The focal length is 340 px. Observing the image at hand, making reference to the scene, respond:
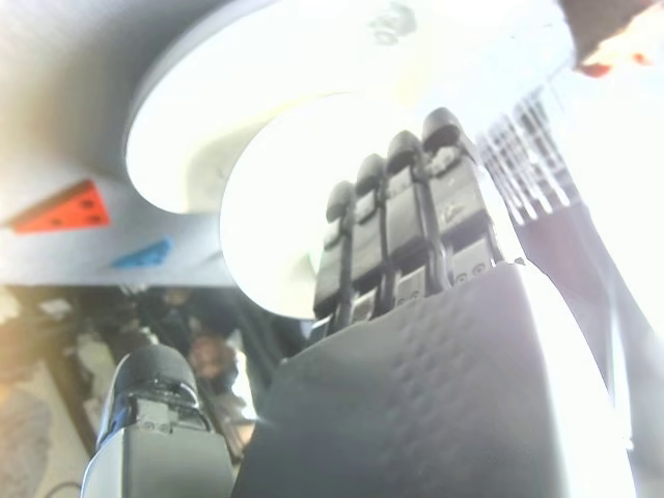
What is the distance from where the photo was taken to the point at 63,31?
0.365ft

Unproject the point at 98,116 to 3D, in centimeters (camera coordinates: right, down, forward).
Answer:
(-11.6, -6.7, 15.2)

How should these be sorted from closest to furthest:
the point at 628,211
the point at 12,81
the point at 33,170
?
the point at 12,81, the point at 33,170, the point at 628,211

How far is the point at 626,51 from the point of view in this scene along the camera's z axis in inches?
9.38

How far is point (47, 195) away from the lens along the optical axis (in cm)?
18.2

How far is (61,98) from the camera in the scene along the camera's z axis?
0.134 m

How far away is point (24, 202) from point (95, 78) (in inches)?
3.68

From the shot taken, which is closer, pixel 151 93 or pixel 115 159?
pixel 151 93

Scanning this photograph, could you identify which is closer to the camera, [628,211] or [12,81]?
[12,81]

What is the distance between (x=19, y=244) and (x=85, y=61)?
15.0cm

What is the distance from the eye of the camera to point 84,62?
126mm

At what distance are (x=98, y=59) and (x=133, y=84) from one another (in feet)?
0.063

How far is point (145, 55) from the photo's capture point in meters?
0.136

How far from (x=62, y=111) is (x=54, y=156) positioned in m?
0.031

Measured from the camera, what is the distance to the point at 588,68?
0.862 ft

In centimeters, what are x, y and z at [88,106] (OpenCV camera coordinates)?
(-11.4, -6.8, 14.4)

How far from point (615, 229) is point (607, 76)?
29.9 cm

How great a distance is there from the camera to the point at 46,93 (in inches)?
5.06

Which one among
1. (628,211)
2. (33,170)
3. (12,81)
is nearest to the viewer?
(12,81)

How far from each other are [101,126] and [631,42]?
0.335m

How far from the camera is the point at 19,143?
142 millimetres

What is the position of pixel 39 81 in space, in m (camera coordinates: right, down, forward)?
(-0.117, -0.068, 0.122)
